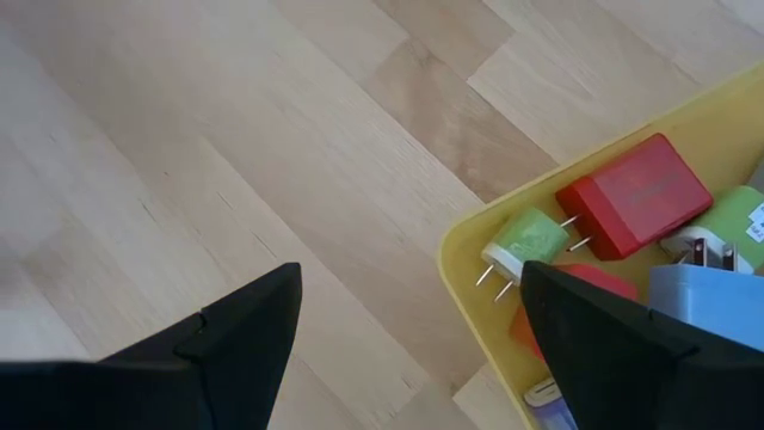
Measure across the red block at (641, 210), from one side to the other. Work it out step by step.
Real size ≈ 4.4 cm
Opposite edges: (612, 161), (658, 238)
Size in pixels = sqrt((658 - 612)^2 + (238 - 161)^2) = 90 px
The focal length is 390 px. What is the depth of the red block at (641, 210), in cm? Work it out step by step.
Depth = focal length * real size / size in pixels = 390 * 4.4 / 90 = 19.1 cm
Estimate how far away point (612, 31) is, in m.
0.237
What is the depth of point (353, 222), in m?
0.233
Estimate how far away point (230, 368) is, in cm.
6.7
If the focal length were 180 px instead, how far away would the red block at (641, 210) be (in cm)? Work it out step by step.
Depth = focal length * real size / size in pixels = 180 * 4.4 / 90 = 8.8 cm
